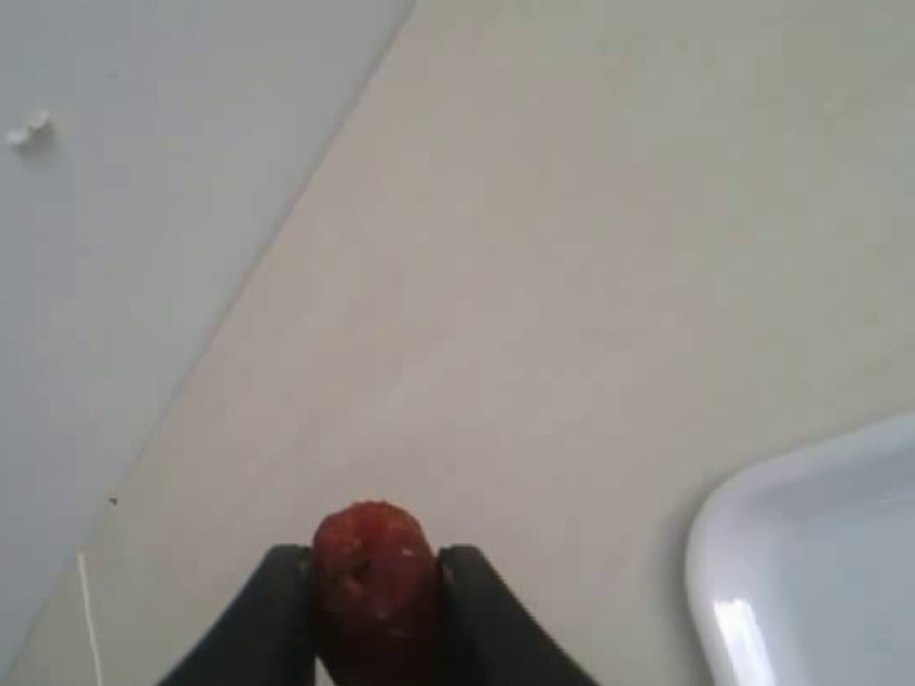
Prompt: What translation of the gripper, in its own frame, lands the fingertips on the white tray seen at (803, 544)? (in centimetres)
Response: right 10.1 / down 3.3 / forward 6.7

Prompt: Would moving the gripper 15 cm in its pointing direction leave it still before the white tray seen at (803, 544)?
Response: no

